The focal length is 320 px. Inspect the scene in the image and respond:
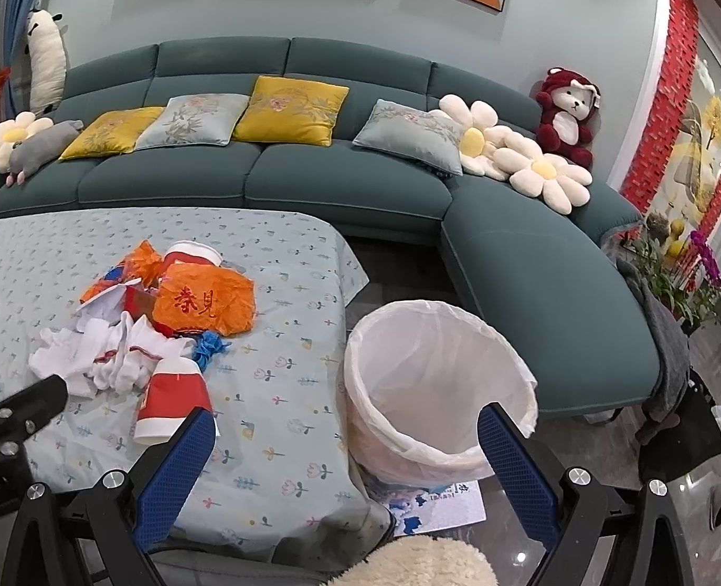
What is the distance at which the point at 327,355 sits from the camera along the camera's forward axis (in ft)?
1.272

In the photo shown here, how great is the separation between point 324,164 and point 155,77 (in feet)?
3.826

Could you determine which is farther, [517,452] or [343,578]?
[343,578]

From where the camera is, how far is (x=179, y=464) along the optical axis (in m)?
0.077

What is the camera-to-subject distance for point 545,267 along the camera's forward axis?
77.4 centimetres

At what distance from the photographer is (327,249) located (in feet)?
1.869

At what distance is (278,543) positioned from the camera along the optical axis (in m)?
0.223

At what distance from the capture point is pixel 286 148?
1.110 m

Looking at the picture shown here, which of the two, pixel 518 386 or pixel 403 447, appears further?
pixel 518 386

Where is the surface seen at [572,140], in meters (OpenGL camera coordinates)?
(1.235, 0.913, -1.449)

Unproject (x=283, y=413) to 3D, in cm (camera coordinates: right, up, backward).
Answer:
(-8.0, -12.5, -31.7)

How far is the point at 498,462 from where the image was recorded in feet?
0.296

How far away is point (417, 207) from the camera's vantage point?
107.4cm

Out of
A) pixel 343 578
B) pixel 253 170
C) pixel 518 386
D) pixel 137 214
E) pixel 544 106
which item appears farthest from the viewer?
pixel 544 106

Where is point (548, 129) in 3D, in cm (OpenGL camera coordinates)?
(105.6, 93.8, -144.0)

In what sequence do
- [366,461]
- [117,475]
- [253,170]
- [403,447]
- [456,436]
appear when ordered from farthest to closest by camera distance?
[253,170]
[456,436]
[366,461]
[403,447]
[117,475]

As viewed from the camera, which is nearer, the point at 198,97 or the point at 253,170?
the point at 253,170

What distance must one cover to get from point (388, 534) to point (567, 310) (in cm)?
62.8

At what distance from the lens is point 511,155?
132.5 centimetres

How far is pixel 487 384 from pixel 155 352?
1.480 ft

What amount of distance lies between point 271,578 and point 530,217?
1.199 meters

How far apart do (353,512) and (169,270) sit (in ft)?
1.105

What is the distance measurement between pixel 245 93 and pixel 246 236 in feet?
3.618
